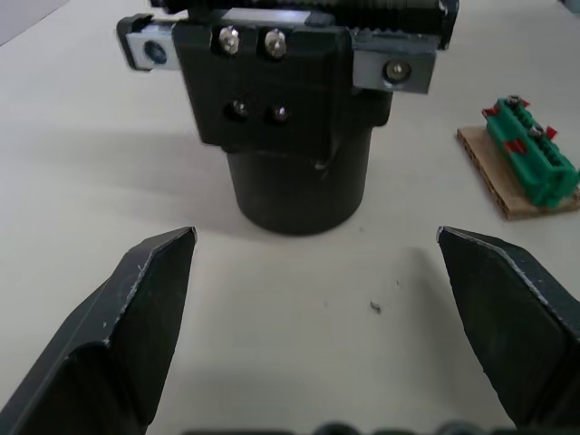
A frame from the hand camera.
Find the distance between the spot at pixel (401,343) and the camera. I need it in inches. 3.6 in
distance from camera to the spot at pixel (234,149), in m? 0.089 m
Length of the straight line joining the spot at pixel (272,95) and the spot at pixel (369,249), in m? 0.061 m
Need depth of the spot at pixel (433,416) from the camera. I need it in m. 0.078 m
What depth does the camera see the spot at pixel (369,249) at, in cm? 11.5 cm
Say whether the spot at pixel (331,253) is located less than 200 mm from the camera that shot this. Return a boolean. true
